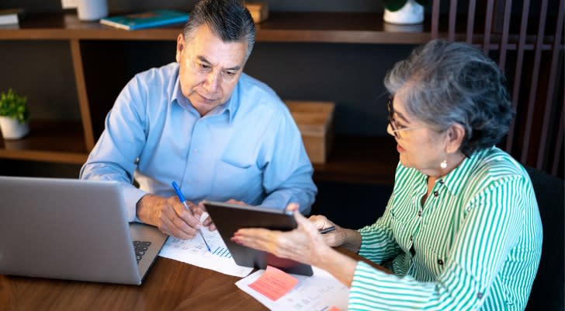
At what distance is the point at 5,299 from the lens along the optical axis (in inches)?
51.7

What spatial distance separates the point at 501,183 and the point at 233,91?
0.99m

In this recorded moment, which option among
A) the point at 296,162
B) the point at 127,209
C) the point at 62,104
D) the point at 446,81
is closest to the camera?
the point at 446,81

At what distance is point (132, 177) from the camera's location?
78.4 inches

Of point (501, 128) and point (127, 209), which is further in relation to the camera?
point (127, 209)

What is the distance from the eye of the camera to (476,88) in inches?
47.9

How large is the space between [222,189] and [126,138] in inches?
15.2

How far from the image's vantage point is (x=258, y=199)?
203 cm

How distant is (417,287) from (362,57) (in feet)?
5.31

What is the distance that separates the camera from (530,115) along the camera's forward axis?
213 centimetres

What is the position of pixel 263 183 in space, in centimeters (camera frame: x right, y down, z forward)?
(-7, 10, 199)

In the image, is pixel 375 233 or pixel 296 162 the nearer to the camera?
pixel 375 233

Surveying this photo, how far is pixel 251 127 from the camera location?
191 cm

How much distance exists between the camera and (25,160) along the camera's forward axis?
3170 millimetres

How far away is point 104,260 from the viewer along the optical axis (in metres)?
1.31

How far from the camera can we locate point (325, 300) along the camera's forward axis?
1285 millimetres

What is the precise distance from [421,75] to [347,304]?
56 centimetres

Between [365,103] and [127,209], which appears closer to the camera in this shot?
[127,209]

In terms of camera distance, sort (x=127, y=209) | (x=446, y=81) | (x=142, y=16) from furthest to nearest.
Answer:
(x=142, y=16) > (x=127, y=209) > (x=446, y=81)

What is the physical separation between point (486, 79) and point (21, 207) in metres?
1.09

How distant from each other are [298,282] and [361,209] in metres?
1.63

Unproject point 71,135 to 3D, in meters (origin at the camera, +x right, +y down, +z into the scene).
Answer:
(-1.10, -0.10, 2.83)

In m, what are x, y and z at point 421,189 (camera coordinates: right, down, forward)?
(0.38, 0.09, 1.50)
